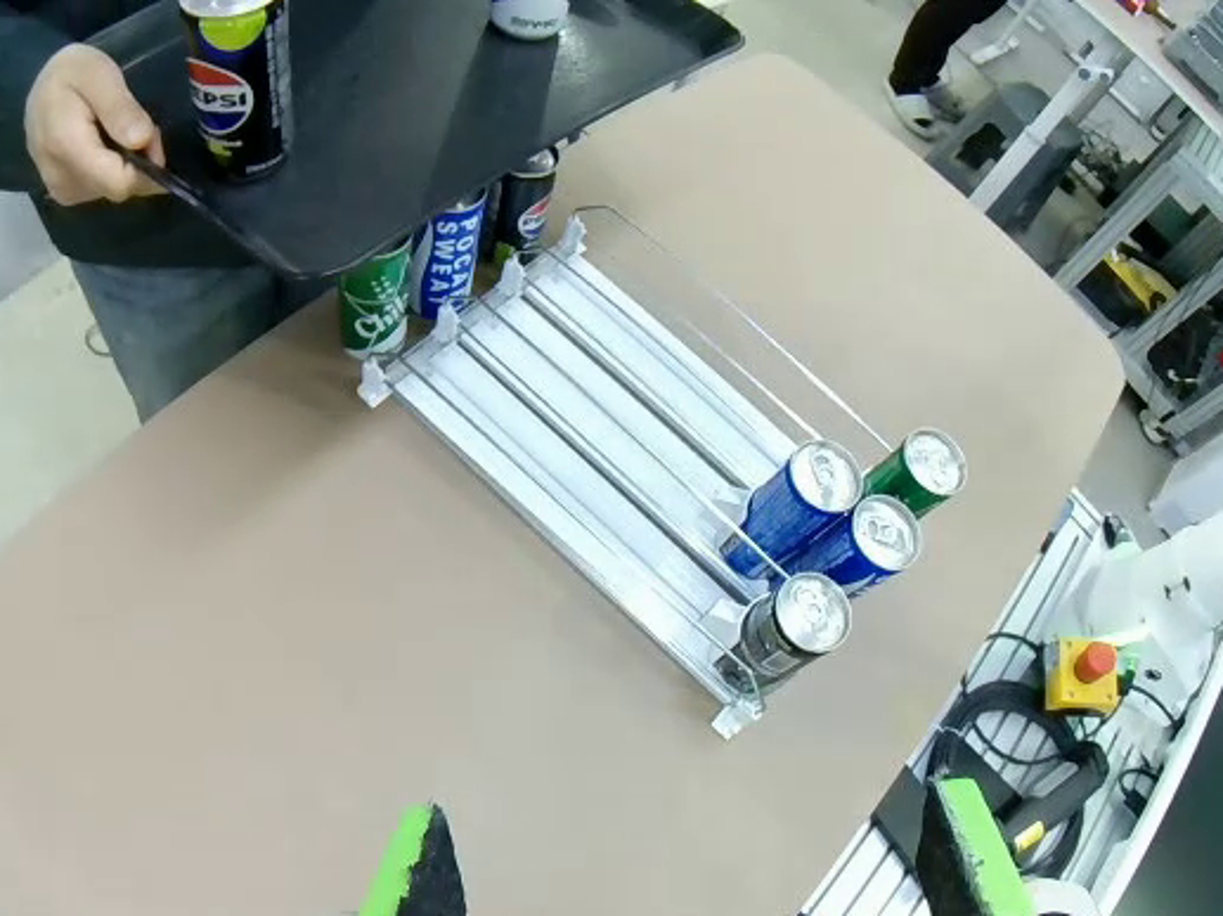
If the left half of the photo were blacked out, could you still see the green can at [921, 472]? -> yes
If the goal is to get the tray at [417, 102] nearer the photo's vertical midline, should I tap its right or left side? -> left
